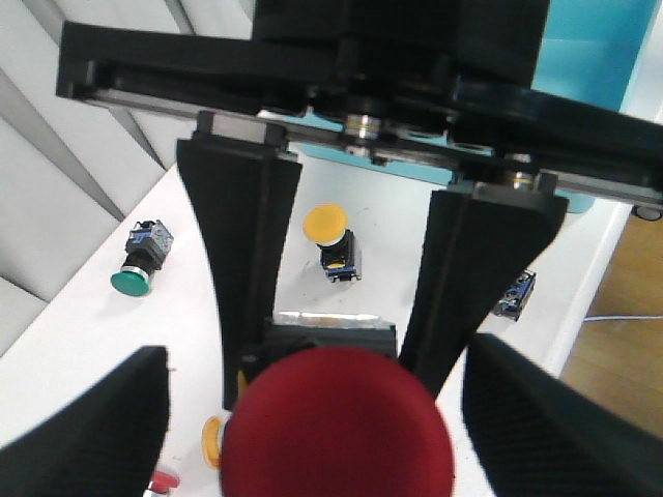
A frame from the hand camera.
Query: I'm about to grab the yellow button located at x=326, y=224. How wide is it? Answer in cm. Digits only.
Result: 4
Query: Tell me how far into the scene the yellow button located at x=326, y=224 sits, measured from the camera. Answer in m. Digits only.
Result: 0.41
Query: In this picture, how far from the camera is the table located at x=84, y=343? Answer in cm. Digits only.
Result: 50
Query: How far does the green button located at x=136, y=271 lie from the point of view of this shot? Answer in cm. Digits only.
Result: 49
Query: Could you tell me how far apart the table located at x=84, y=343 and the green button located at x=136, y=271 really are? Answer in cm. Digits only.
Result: 9
